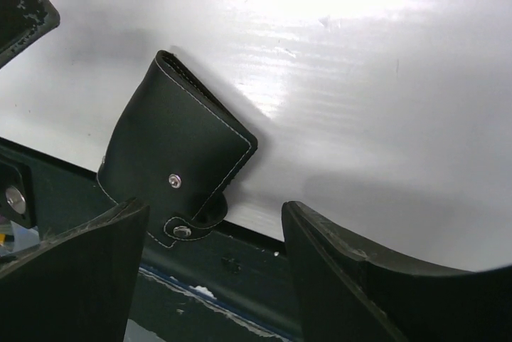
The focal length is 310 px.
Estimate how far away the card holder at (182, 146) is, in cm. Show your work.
Actual size ≈ 8.4 cm
Edges: (124, 109), (227, 208)
Apparent size = √((227 - 124)² + (208 - 109)²) = 143 px
Depth = focal length · actual size / apparent size = 310 · 8.4 / 143 = 18.2 cm
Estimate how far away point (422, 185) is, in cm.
13.6
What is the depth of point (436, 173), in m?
0.132
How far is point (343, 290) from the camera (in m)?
0.080
